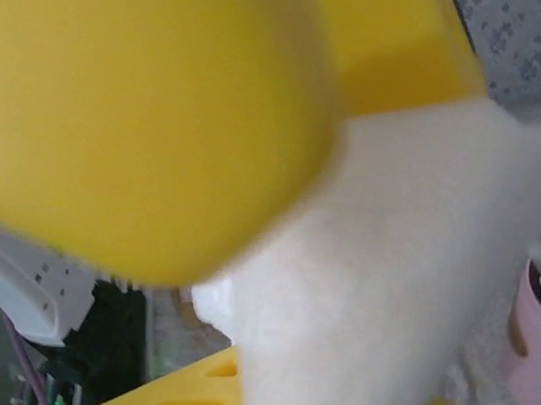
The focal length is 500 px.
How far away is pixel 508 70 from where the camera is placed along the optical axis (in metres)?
0.75

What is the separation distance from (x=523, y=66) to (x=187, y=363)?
639mm

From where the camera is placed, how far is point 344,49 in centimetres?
7.6

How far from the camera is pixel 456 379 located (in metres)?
0.51

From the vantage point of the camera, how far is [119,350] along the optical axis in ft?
1.77

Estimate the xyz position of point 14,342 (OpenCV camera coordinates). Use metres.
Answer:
(-0.245, 0.134, 0.481)

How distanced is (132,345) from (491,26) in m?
0.63

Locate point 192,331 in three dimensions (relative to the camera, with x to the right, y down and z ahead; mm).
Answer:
(-92, 151, 597)

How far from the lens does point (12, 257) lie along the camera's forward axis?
421mm

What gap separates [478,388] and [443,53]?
0.51m

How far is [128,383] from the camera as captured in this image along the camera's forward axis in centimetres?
55.2

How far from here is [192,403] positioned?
72 millimetres

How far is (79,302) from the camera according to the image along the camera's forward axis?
47.0cm

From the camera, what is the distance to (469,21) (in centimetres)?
67.8

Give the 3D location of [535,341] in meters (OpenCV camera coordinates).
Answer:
(0.210, 0.110, 0.406)
